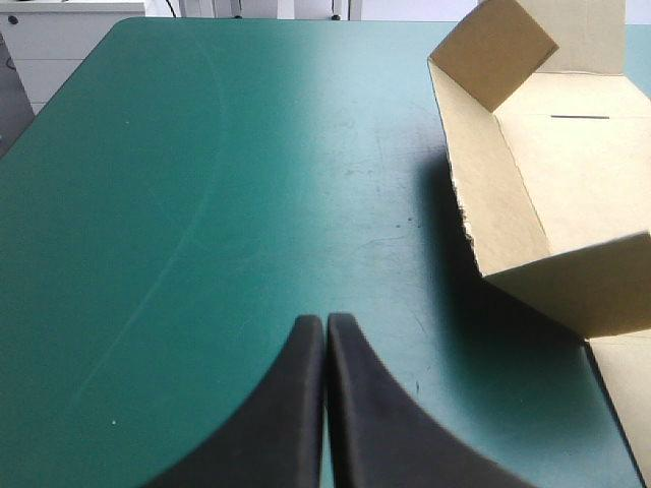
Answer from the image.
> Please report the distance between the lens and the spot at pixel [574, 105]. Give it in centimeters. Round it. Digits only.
53
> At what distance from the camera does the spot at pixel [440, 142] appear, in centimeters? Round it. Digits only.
48
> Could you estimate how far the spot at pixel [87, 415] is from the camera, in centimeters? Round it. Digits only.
28
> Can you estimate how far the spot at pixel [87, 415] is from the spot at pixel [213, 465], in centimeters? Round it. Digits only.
26
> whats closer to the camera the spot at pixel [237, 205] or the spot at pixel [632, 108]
spot at pixel [237, 205]
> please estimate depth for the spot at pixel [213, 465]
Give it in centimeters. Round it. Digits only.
6
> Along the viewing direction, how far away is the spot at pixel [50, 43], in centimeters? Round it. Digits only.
123
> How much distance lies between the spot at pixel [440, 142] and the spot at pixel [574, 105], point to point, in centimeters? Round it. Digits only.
16
